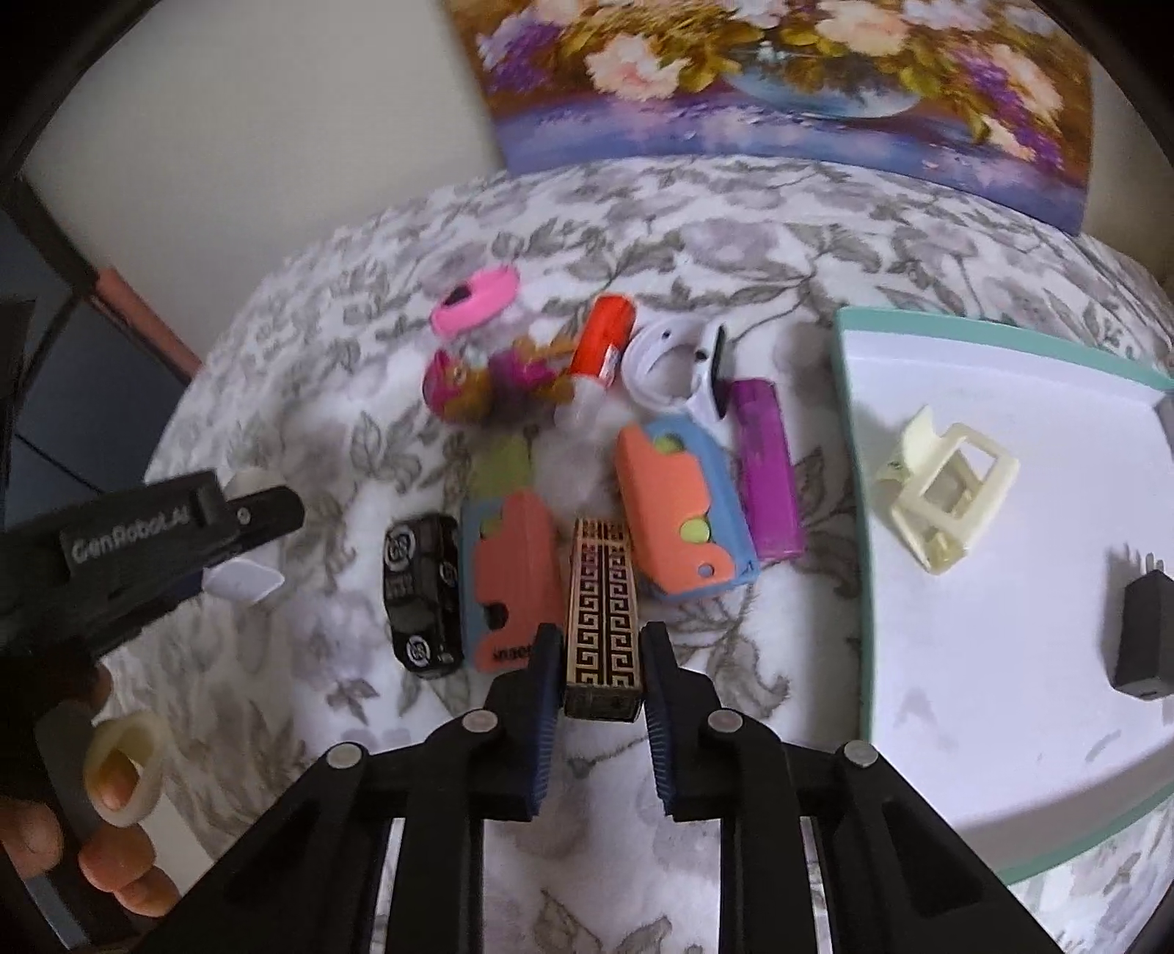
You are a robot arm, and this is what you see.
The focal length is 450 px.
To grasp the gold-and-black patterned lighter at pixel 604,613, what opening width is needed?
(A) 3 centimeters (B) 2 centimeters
(B) 2 centimeters
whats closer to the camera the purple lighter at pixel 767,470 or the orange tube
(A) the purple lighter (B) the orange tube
(A) the purple lighter
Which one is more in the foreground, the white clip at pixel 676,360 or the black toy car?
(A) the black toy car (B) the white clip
(A) the black toy car
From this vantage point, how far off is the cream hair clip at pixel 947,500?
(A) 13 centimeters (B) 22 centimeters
(A) 13 centimeters
